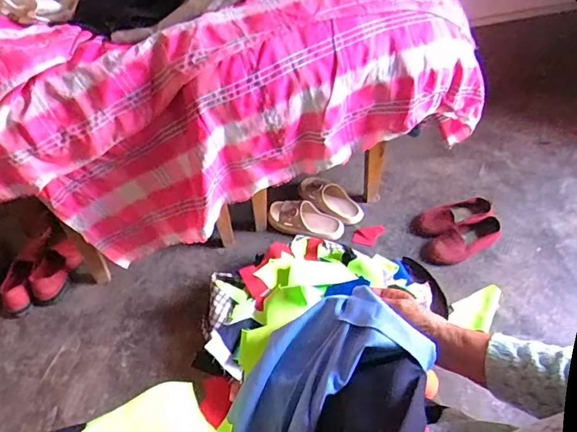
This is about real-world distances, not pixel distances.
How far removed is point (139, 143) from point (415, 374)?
2.325 ft

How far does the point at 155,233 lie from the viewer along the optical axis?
1113mm

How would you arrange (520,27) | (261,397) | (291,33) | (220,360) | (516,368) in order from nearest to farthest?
(516,368) → (261,397) → (291,33) → (220,360) → (520,27)

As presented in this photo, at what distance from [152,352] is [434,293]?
699 millimetres

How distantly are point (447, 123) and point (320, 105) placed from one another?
1.330 feet

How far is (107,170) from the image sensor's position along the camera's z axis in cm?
98.2

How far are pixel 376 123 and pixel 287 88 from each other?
0.733ft

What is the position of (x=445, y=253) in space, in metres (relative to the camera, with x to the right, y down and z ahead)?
(0.417, 0.100, 1.208)

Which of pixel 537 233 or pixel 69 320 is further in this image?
pixel 537 233

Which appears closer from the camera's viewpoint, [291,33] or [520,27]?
[291,33]

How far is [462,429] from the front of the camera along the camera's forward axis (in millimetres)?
511

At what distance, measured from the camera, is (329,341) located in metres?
0.56

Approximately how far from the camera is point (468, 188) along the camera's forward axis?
141.1 cm

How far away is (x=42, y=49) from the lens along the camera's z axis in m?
0.83

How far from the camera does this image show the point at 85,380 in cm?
102.9

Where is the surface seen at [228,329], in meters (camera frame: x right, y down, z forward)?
(-0.133, 0.251, 1.006)

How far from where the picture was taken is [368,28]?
0.88m

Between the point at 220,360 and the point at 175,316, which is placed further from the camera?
the point at 175,316

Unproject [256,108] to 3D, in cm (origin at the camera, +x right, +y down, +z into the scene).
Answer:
(-6.1, -20.6, 87.6)

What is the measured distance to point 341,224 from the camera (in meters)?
1.28

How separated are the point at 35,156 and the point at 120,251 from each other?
321 mm

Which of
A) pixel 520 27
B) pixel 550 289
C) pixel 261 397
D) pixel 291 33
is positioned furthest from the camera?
pixel 520 27

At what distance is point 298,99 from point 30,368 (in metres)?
0.87
